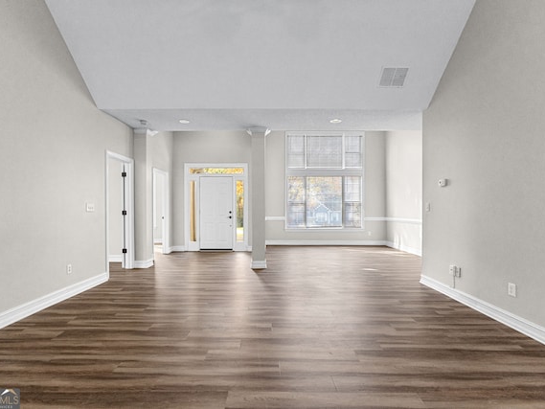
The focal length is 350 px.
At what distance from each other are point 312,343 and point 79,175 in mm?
3863

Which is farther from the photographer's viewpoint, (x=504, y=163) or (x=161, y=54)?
(x=161, y=54)

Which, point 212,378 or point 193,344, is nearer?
point 212,378

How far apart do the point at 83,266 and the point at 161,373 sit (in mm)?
3181

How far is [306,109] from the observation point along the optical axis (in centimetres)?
528

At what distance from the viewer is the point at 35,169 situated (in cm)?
389

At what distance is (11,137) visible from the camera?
11.5 ft

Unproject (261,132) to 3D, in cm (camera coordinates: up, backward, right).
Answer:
(137, -672, -22)

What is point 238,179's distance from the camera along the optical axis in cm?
955

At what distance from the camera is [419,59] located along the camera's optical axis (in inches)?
182

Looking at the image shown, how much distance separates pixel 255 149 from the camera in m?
6.79

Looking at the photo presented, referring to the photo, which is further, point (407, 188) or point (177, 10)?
point (407, 188)

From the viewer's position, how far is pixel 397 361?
8.68 ft

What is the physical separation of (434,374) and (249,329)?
5.25ft

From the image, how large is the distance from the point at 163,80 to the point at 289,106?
1.83 meters

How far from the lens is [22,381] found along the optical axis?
7.56ft

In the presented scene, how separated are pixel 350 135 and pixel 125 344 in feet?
30.1

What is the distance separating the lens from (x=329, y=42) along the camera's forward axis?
4457 millimetres

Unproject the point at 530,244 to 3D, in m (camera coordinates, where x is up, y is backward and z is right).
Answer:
(-0.36, -3.22, 2.32)

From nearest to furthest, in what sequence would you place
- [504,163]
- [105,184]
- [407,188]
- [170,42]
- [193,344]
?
[193,344], [504,163], [170,42], [105,184], [407,188]

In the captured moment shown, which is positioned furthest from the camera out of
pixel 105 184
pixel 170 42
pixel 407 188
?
pixel 407 188

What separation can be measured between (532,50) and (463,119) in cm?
122

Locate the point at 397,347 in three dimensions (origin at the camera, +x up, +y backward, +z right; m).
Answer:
(-1.17, -2.92, 1.03)
